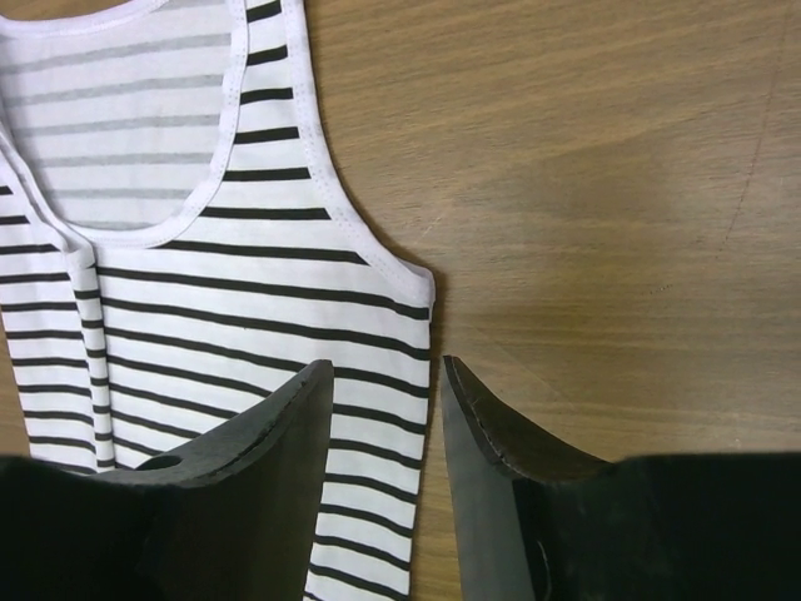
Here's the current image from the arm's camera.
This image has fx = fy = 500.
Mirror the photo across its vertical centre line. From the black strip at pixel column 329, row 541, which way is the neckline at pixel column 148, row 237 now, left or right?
right
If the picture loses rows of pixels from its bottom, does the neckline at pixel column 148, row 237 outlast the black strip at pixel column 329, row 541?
yes
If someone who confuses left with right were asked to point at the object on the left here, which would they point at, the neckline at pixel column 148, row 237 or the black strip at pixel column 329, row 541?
the black strip
